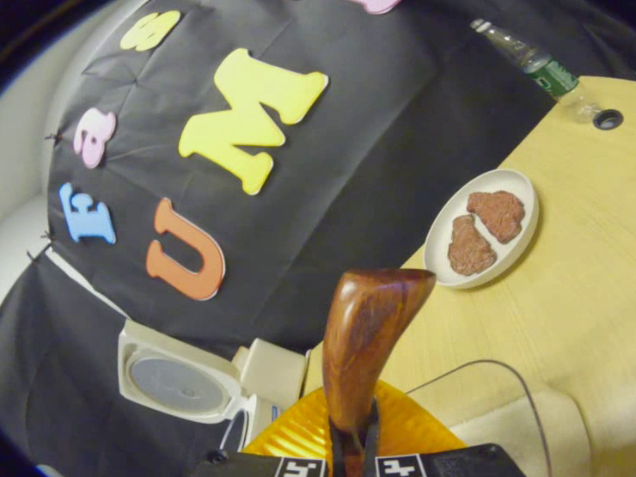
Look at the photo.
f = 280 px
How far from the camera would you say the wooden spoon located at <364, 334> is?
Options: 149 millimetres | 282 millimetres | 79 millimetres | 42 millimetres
79 millimetres
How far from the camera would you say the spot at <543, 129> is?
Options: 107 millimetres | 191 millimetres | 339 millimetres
339 millimetres
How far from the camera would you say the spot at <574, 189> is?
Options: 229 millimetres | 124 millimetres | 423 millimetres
229 millimetres
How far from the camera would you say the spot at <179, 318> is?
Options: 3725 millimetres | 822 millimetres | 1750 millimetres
822 millimetres
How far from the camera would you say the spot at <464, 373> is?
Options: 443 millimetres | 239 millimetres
239 millimetres
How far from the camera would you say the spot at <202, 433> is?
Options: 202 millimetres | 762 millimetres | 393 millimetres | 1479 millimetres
762 millimetres
